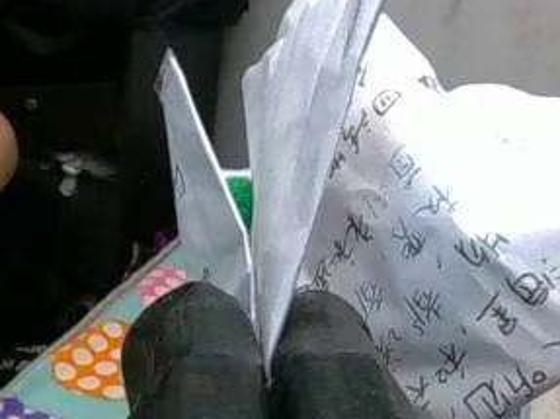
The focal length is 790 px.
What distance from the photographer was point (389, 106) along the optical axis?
0.128 metres

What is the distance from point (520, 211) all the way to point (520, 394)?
0.024m

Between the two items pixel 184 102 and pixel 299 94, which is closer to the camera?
pixel 299 94

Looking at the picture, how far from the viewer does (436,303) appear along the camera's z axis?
113 millimetres

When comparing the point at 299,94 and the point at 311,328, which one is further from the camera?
the point at 299,94

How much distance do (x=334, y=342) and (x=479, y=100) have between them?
66 mm

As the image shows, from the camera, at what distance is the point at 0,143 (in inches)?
37.28

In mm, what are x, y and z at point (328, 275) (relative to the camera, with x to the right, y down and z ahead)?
(7, 11, 125)

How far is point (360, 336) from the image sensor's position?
8.5cm

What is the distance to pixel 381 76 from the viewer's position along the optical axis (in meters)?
0.133

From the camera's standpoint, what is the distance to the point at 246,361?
2.92 inches

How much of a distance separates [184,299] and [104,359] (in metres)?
0.691

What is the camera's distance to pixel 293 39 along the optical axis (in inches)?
4.69

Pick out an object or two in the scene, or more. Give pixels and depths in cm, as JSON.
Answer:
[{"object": "crumpled white paper", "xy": [480, 244], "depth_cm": 10.8}]

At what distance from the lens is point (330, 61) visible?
0.106 m

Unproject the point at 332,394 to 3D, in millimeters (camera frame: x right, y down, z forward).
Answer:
(5, 16, 70)
